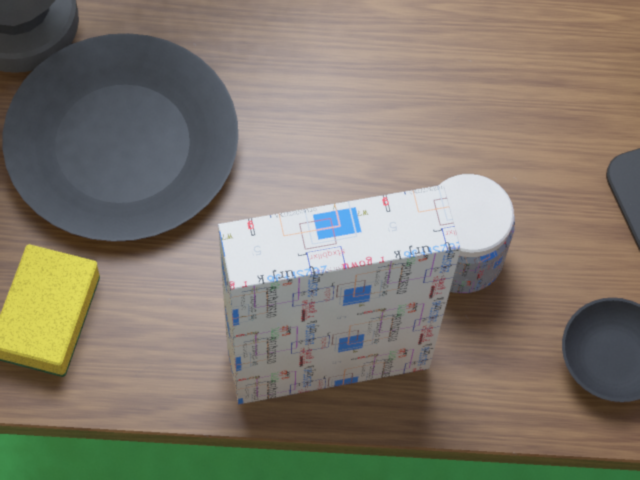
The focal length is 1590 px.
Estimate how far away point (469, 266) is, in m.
1.506
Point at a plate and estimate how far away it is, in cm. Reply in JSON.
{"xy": [120, 137], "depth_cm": 163.0}
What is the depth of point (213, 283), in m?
1.570
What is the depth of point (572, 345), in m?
1.540
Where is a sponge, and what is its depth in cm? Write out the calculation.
Pixel: (46, 309)
Edges: (25, 366), (64, 254)
Apparent size = √((64 - 25)² + (366 - 254)²) = 119 px
True size ≈ 11.4 cm
Distance = focal length · true size / apparent size = 1590 · 11.4 / 119 = 152.3 cm
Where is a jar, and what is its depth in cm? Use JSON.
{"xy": [479, 230], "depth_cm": 149.2}
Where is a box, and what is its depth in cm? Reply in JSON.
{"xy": [336, 292], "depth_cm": 131.2}
